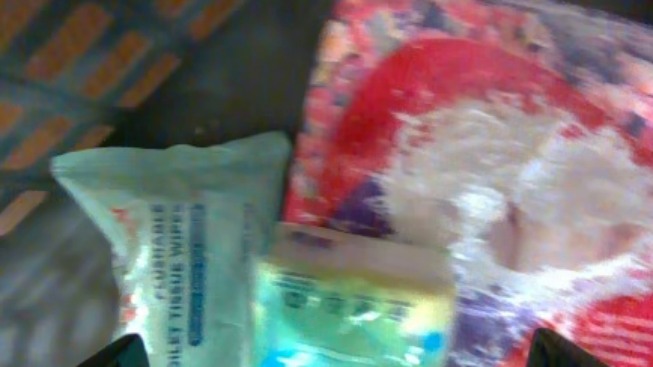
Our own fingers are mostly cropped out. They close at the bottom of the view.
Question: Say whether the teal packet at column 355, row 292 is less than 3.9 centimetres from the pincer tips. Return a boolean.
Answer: True

